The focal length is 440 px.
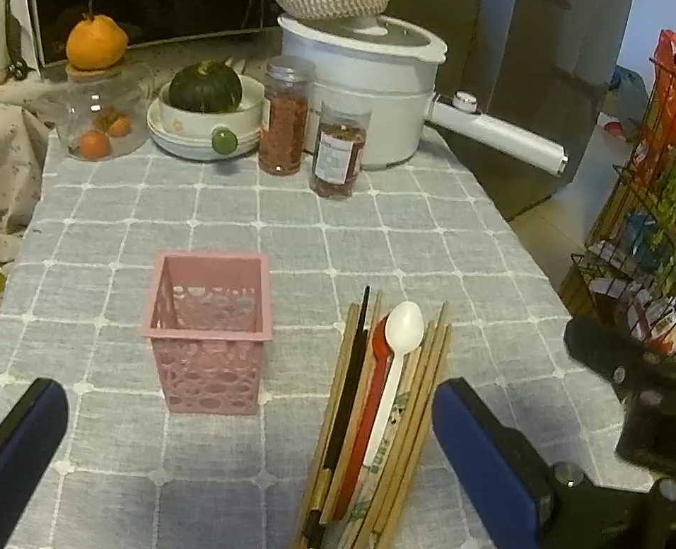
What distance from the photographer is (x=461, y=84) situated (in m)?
0.692

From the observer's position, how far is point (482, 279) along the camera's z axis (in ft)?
1.539

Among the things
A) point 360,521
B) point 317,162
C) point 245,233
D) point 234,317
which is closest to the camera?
point 360,521

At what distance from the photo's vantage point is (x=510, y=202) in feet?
3.495

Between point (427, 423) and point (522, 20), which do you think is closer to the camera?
point (427, 423)

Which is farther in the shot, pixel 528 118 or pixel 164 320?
pixel 528 118

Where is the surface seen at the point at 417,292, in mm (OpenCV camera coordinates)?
(82, 18, 440)

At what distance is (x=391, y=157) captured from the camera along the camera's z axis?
0.584m

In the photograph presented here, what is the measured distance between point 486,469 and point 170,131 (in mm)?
536

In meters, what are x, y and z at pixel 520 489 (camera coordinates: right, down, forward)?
(0.038, 0.042, 0.074)

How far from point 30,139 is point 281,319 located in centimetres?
48.3

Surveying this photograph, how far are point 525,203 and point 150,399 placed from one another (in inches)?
44.88

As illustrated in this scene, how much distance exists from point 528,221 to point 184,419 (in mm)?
1148

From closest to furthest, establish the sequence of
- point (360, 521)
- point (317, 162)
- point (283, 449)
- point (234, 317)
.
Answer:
point (360, 521) → point (283, 449) → point (234, 317) → point (317, 162)

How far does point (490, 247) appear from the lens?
51.2 centimetres

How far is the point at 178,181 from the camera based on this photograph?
49.9 cm

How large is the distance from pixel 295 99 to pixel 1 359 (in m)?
0.418

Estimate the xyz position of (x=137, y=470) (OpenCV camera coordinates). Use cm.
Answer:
(-13.3, 13.9, 25.7)

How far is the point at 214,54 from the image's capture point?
0.651 meters

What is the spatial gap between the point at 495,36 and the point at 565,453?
60.1cm

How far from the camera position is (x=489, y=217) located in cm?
55.7

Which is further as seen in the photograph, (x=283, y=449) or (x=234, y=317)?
(x=234, y=317)

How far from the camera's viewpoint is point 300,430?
0.310 m
